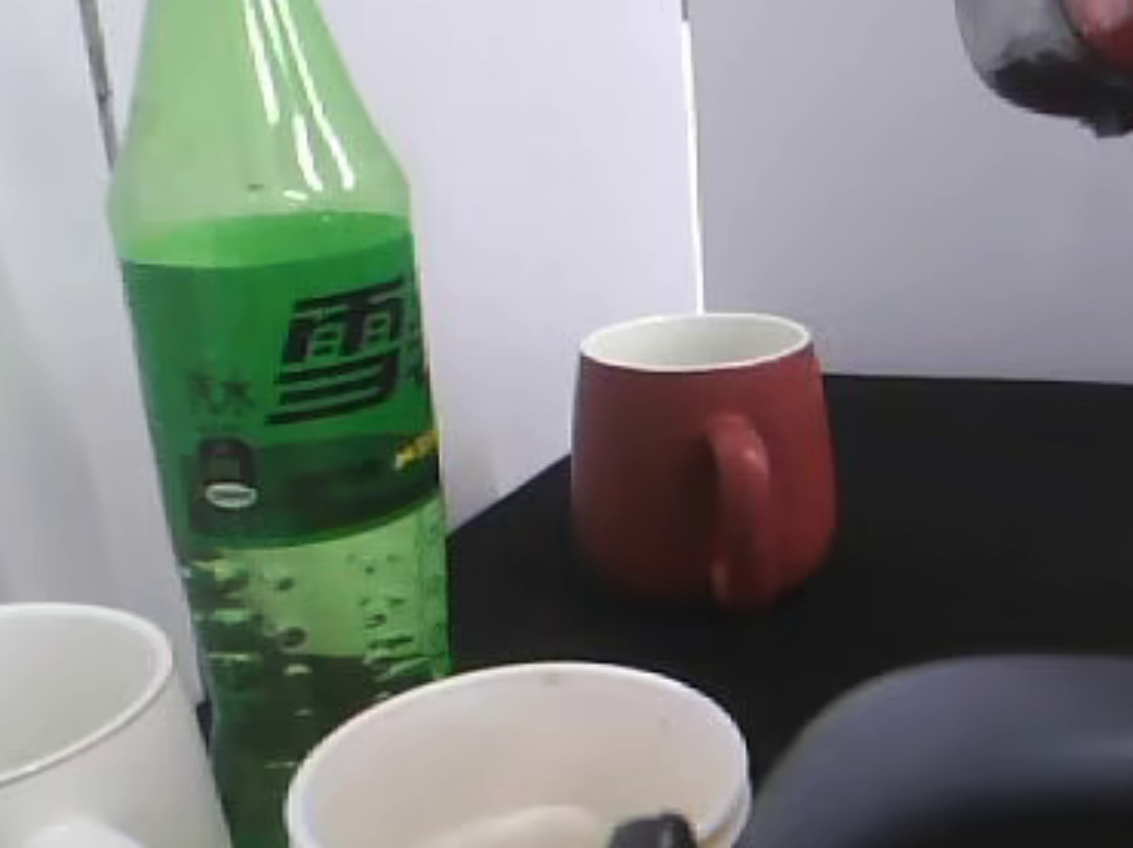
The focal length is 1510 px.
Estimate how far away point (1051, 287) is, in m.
0.713
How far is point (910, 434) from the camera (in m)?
0.658
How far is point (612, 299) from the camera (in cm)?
69.3
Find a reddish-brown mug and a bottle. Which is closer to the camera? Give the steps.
Reddish-brown mug: pixel (701, 468), depth ≈ 47.1 cm
Bottle: pixel (259, 185), depth ≈ 29.8 cm
Compare the depths: 29.8 < 47.1
Answer: bottle
